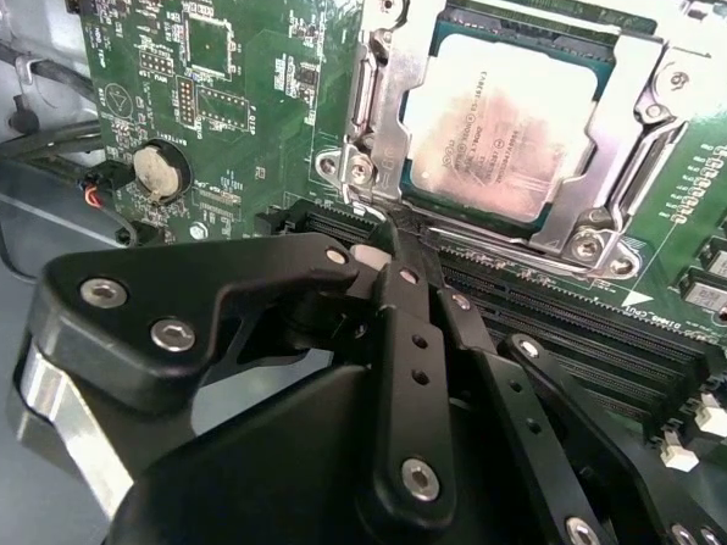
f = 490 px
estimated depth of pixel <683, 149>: 117 millimeters
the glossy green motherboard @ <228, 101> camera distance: 159 millimeters
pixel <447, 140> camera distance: 131 millimeters
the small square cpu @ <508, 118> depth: 121 millimeters
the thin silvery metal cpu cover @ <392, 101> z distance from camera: 131 millimeters
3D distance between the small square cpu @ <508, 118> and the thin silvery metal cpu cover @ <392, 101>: 31 millimeters
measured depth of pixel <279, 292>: 95 millimeters
